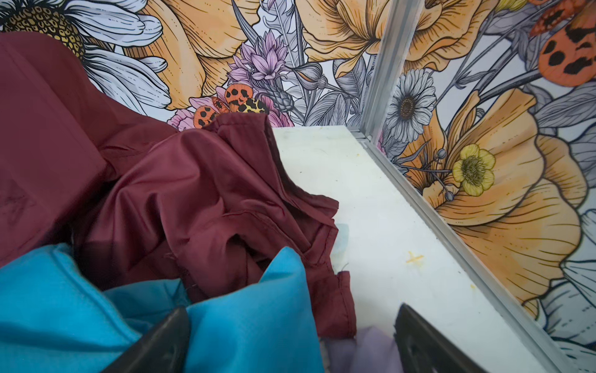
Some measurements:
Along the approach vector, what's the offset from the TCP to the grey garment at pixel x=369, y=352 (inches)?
0.4in.
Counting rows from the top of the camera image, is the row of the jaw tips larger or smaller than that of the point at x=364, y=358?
Smaller.
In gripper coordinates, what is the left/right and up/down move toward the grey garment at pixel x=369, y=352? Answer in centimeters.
Right: 4.7cm, then down: 4.4cm.
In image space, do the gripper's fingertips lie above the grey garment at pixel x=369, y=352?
Yes.
